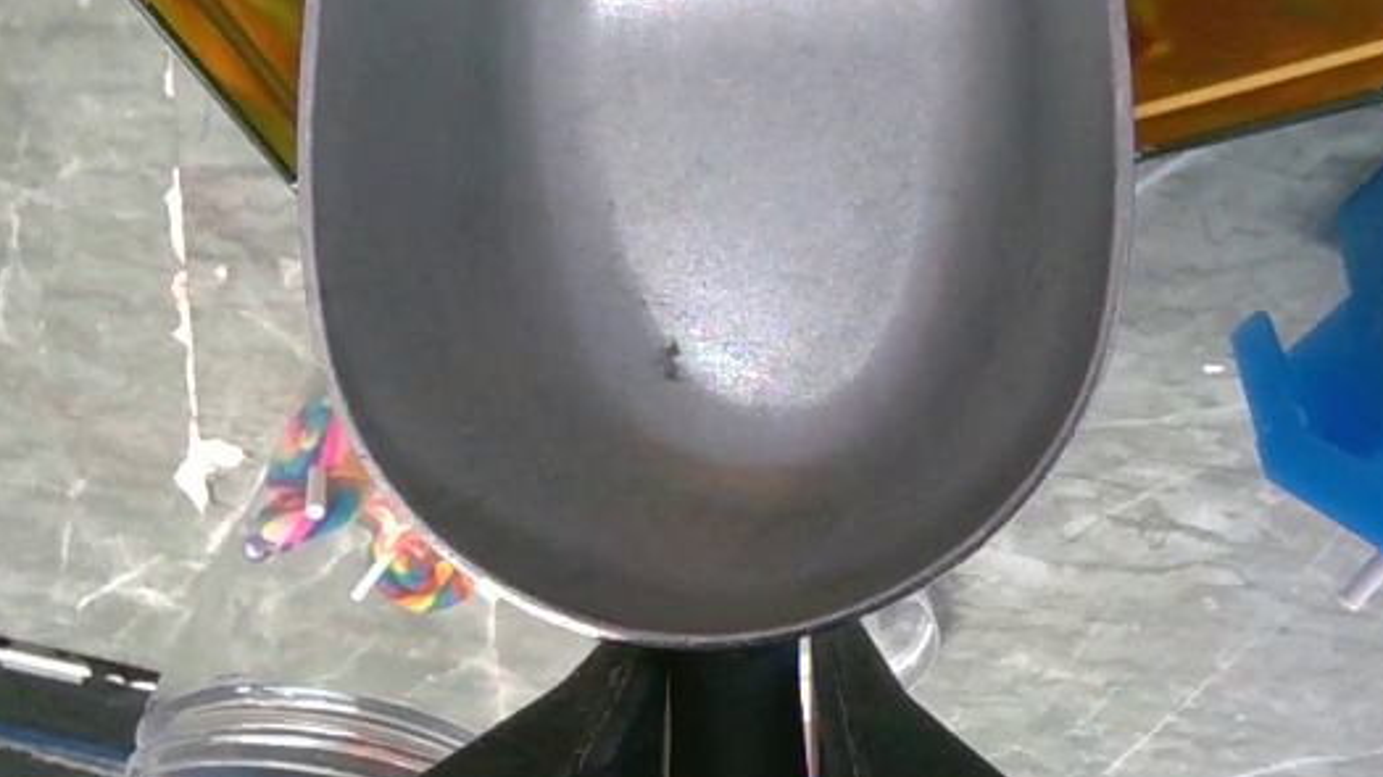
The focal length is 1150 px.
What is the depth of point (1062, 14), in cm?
11.5
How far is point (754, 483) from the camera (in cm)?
13.2
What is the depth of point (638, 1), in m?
0.129
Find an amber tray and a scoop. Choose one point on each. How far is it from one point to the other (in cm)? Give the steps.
Amber tray: pixel (1323, 17), depth ≈ 13.2 cm
Scoop: pixel (717, 104), depth ≈ 13.1 cm
Difference in the image plane ≈ 7.1 cm
Depth difference = 13.2 - 13.1 = 0.1 cm
Distance = sqrt(difference in the image plane^2 + depth difference^2) = sqrt(7.1^2 + 0.1^2) = 7.1 cm
